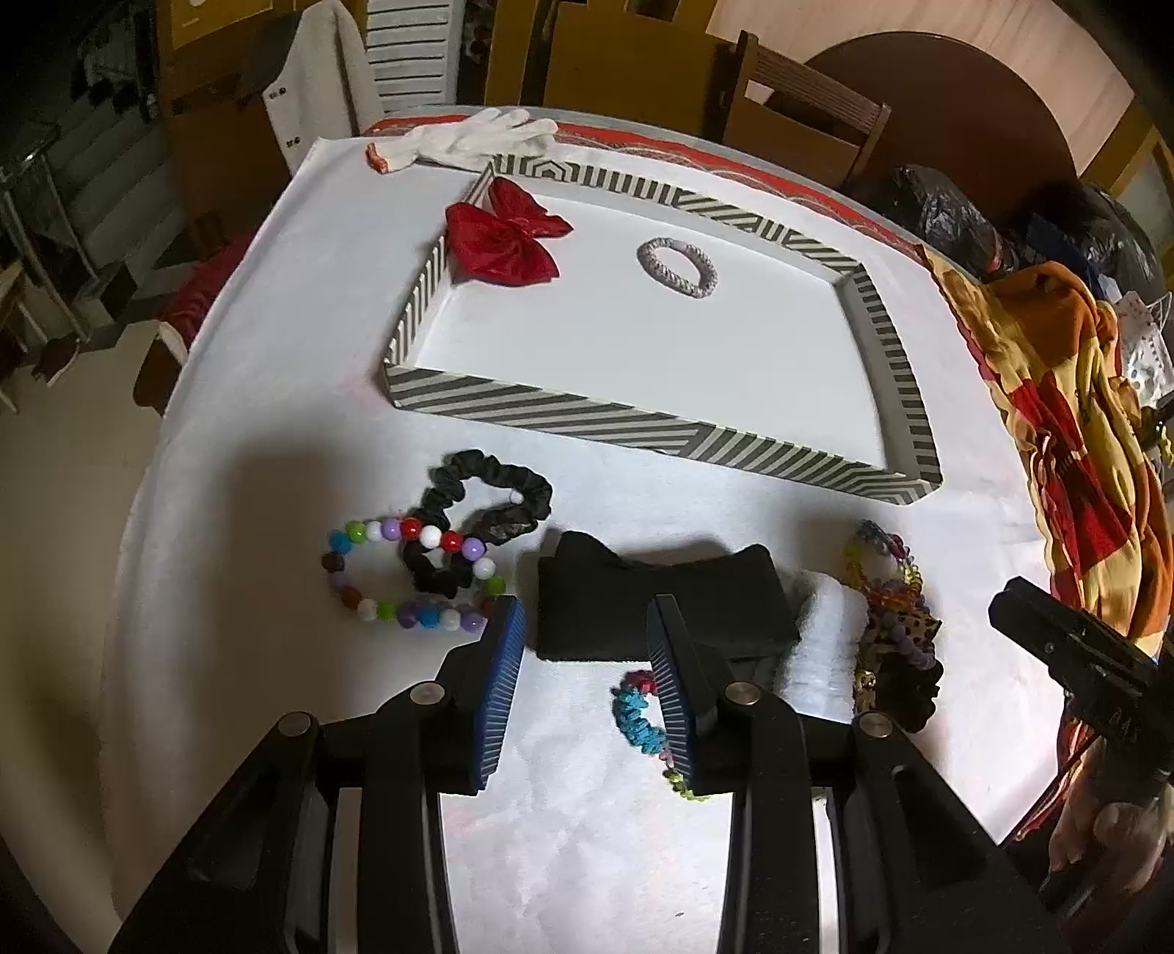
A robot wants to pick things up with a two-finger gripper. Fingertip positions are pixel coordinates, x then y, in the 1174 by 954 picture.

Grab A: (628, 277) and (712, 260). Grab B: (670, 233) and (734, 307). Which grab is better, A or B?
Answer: A

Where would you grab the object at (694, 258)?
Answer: [[649, 237], [706, 307]]

